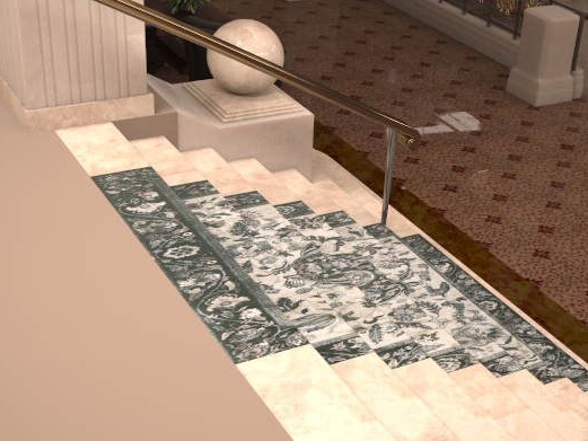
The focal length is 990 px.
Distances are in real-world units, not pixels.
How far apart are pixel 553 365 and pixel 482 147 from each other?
347 cm

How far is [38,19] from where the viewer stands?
216 inches

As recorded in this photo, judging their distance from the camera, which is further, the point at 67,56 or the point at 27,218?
the point at 67,56

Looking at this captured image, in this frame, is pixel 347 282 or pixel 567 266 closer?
pixel 347 282

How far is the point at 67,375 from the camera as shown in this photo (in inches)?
149

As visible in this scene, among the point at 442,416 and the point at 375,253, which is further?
the point at 375,253

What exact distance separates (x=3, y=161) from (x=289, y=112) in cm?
194

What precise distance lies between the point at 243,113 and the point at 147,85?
24.9 inches

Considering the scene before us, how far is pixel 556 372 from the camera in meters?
4.99

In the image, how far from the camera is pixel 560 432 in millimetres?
4350

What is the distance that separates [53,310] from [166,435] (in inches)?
36.9

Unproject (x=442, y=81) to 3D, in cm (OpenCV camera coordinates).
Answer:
(144, -134, 956)

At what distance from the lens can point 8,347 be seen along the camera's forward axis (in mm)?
3923

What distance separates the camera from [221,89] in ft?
22.1

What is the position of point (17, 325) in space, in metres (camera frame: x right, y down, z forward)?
(-1.10, 0.42, 4.06)

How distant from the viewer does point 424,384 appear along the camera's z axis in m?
4.22

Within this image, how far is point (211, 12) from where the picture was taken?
965 cm

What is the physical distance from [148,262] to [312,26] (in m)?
6.81

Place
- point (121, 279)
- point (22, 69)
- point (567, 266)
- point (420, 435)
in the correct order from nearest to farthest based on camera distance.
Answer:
point (420, 435), point (121, 279), point (22, 69), point (567, 266)

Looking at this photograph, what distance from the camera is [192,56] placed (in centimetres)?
826

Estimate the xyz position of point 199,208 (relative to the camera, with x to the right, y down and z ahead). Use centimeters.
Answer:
(-50, -6, 530)

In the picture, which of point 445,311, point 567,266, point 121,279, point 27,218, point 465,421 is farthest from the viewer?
point 567,266

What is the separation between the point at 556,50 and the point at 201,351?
605cm
